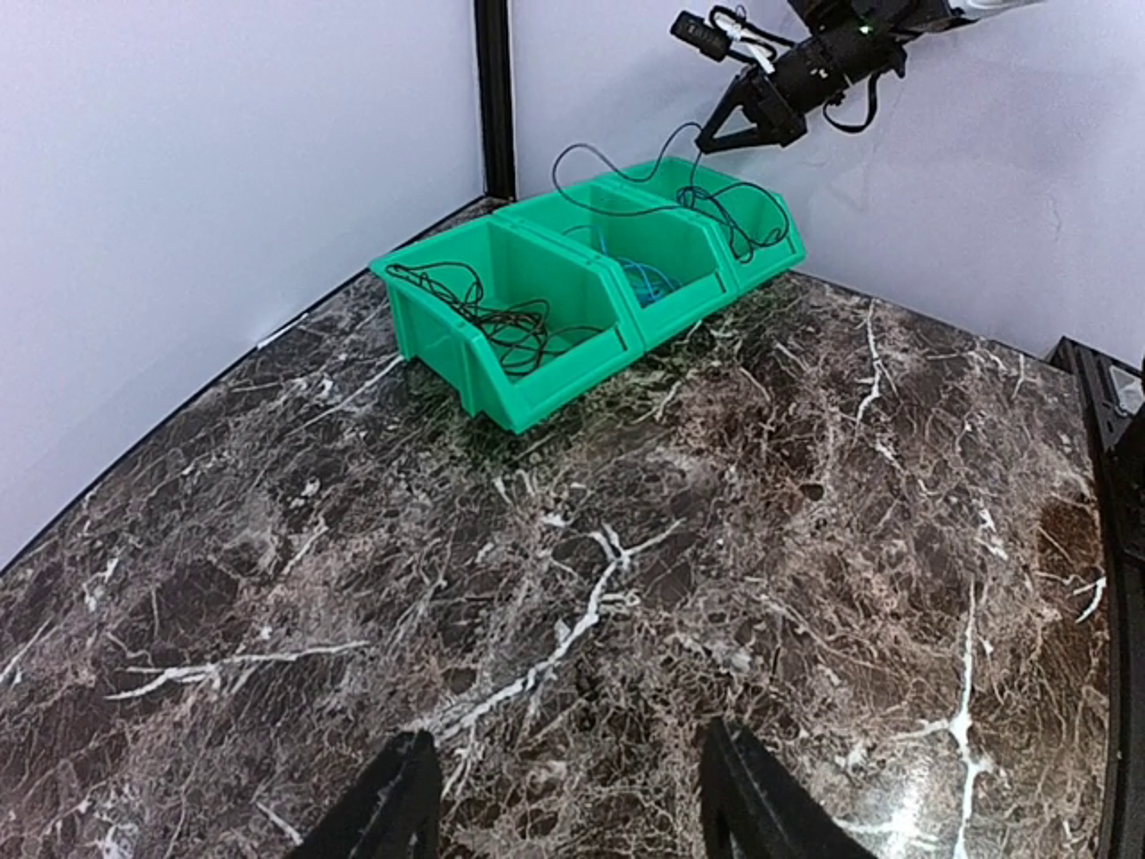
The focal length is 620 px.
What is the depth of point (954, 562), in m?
0.328
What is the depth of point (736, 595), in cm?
32.5
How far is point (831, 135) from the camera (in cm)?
53.9
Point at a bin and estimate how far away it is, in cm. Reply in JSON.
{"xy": [469, 367], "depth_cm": 39.9}
